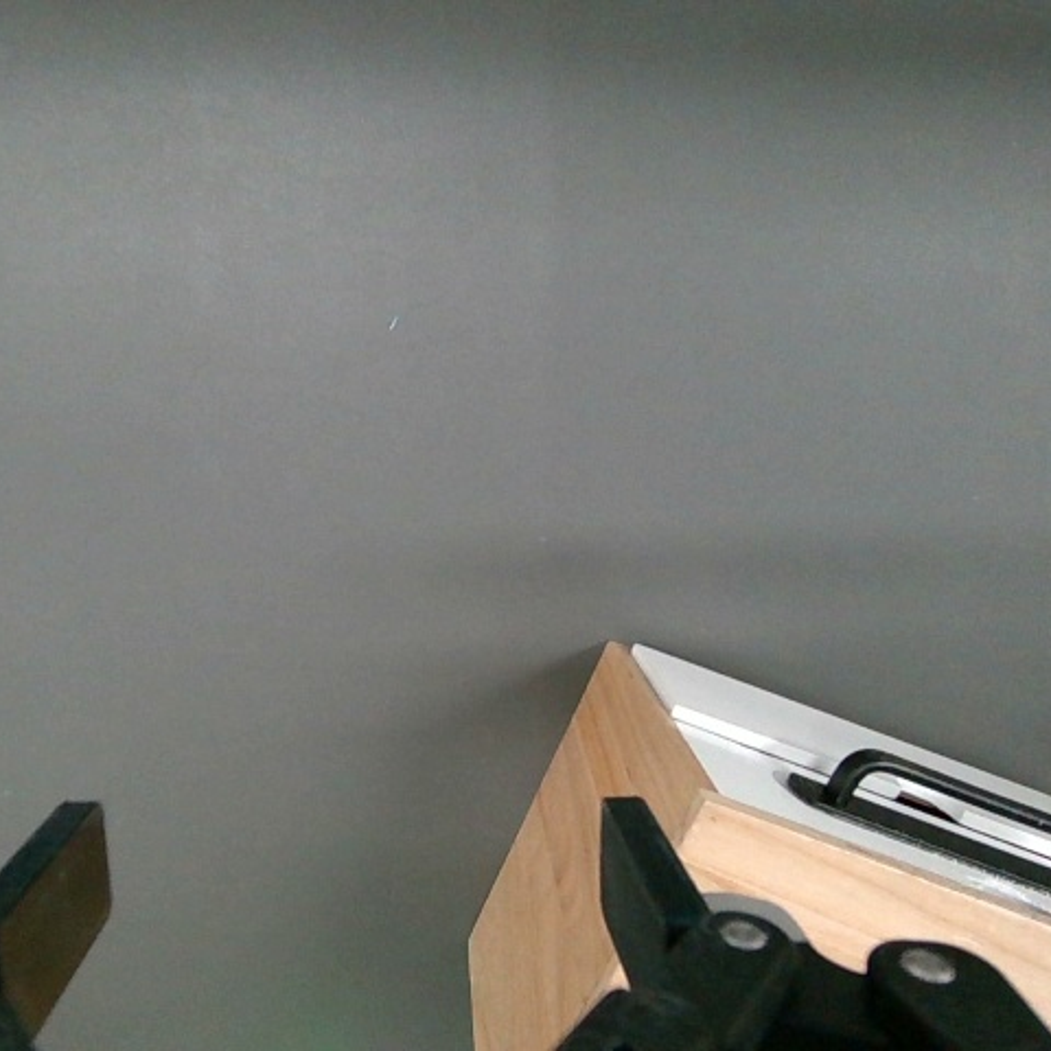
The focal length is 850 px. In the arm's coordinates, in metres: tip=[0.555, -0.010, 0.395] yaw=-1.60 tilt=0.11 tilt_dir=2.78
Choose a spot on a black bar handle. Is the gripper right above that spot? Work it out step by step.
Black bar handle: at (868, 760)
Where the gripper would land: (414, 514)
Offset right in the picture ≈ 0.229 m
Offset up in the picture ≈ -0.104 m
Picture right, in the arm's axes = (cos(yaw), sin(yaw)) = (cos(-1.60), sin(-1.60)) = (-0.029, -1.000)
Picture up, in the arm's axes = (-sin(yaw), cos(yaw)) = (1.000, -0.029)
Move = offset right × picture right + offset up × picture up = 0.229 × (-0.029, -1.000) + (-0.104) × (1.000, -0.029) = (-0.111, -0.226) m
Goal = tip + move = (0.555, -0.010) + (-0.111, -0.226) = (0.444, -0.236) m
Length of the move = √((-0.111)² + (-0.226)²) = 0.252 m
Lined up (within 0.02 m)? 0.252 ≥ 0.02, so no
